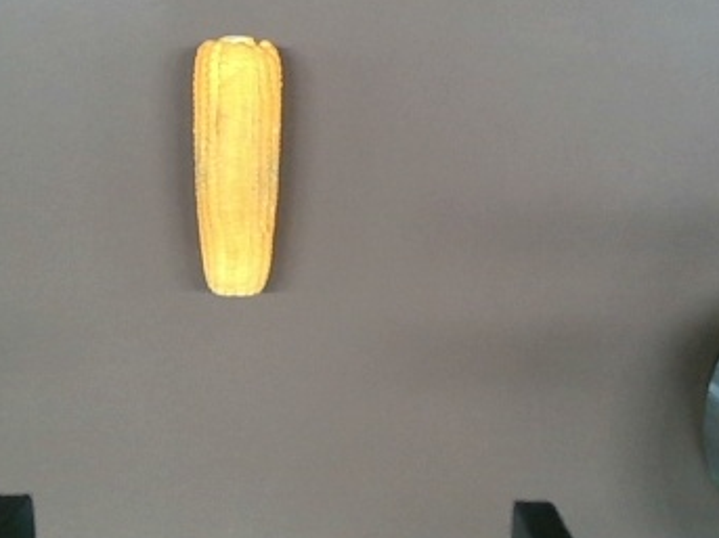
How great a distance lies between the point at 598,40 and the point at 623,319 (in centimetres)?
18.5

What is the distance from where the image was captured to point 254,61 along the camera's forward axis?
17.80 inches

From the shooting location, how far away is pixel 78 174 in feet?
1.656

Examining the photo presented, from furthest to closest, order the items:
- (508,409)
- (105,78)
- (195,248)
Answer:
(508,409) > (195,248) > (105,78)

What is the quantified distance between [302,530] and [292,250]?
0.205m

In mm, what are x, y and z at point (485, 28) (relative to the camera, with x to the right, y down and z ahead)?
(77, -148, 494)

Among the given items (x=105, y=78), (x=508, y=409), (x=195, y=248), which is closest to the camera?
(x=105, y=78)

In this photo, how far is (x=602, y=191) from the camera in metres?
0.527

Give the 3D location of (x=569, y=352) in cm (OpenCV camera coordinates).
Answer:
(14.1, 5.6, 55.6)

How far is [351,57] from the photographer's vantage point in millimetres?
494

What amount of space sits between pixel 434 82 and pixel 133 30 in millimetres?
188

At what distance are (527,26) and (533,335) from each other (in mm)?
203

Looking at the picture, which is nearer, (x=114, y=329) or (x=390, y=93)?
(x=390, y=93)

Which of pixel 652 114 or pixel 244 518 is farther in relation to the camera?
pixel 244 518

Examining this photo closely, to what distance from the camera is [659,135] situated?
1.700ft

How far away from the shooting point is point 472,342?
0.550 meters

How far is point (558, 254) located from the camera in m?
0.537

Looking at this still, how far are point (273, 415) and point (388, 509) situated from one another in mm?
108

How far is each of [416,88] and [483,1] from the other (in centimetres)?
6.7

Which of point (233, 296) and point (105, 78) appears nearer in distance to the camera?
point (105, 78)

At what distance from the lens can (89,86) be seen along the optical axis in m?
0.490

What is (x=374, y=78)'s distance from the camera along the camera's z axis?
0.498 m

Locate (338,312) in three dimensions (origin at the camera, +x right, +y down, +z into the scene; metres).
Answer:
(-0.014, 0.029, 0.539)
